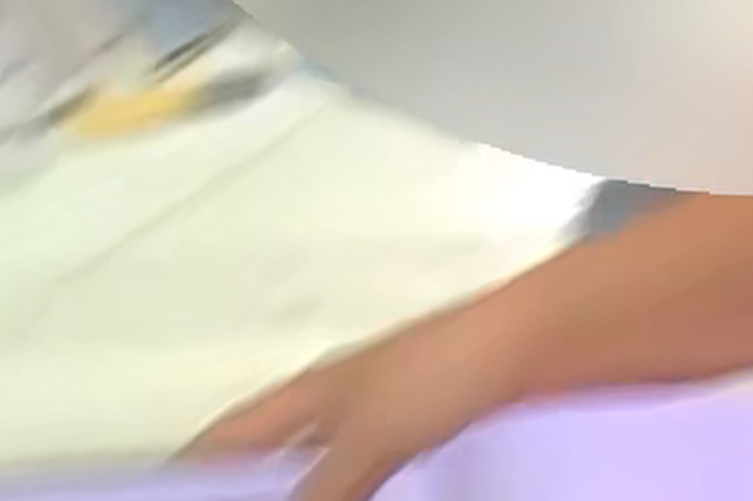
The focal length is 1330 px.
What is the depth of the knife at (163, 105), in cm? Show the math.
Edges: (57, 120), (269, 87)
Real size parallel to the image plane ≈ 10.0 cm
Size in pixels = √((269 − 57)² + (120 − 87)²) = 215 px
Depth = focal length × real size / size in pixels = 1330 × 10.0 / 215 = 61.9 cm
